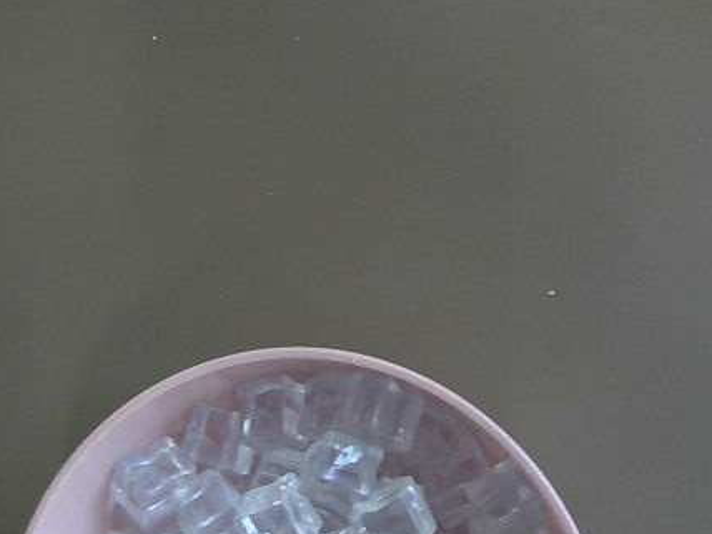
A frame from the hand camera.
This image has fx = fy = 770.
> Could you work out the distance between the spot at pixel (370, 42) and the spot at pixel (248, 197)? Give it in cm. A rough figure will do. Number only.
9
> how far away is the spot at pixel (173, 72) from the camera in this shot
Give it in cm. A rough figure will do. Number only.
37
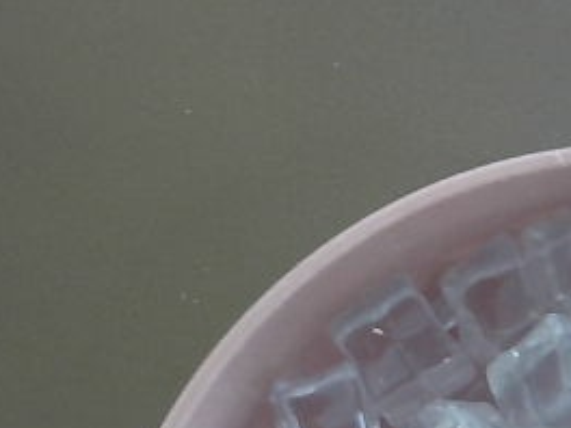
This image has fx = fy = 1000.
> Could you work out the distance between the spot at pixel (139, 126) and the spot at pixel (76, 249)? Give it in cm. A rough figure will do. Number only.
4
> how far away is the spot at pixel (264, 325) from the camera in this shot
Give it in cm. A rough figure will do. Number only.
18
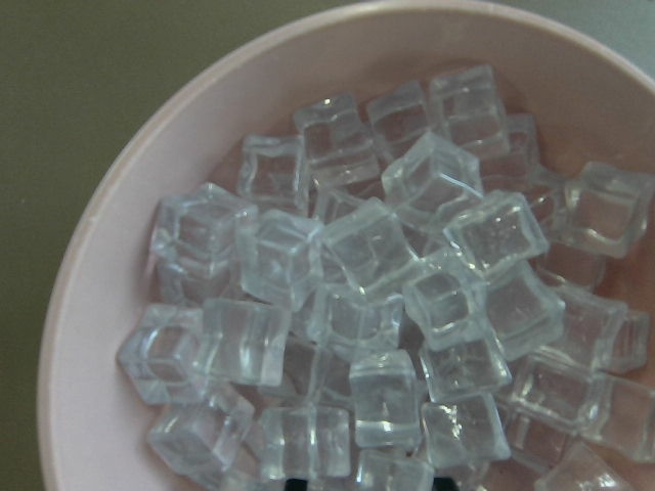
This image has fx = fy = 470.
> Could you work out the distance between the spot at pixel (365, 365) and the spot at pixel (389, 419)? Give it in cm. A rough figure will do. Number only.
2
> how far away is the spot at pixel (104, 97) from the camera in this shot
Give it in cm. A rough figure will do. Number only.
21
